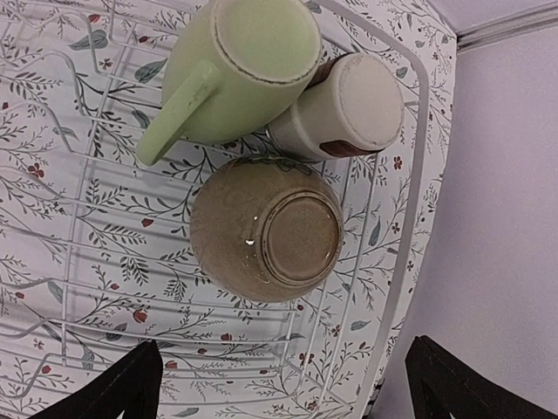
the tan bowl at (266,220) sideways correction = 0.009 metres left
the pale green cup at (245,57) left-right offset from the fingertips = 0.016 metres left
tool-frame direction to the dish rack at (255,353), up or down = down
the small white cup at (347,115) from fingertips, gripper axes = 0.038 metres right; 0.066 metres up; 0.106 metres forward
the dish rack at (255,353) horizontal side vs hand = left
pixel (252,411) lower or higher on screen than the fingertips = lower
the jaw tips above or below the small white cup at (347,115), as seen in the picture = below
